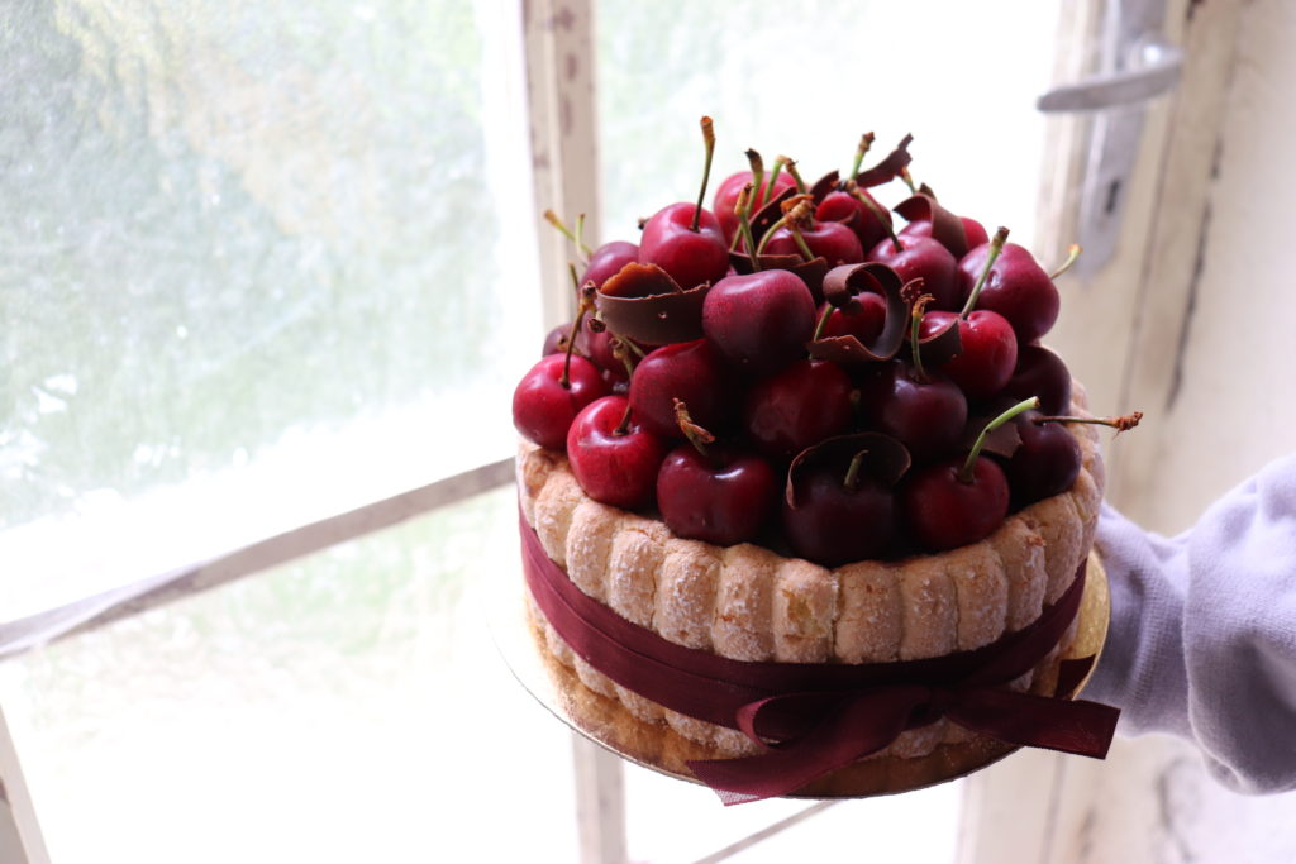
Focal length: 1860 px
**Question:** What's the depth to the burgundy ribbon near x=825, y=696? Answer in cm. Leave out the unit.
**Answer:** 52

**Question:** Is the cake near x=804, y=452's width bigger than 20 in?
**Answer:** Nope.

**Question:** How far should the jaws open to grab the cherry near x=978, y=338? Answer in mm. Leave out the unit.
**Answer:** 27

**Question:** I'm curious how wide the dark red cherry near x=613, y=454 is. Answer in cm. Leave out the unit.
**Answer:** 3

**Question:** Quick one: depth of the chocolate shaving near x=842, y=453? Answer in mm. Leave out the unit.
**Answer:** 512

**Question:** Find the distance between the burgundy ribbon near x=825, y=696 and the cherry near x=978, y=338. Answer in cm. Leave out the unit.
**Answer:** 11

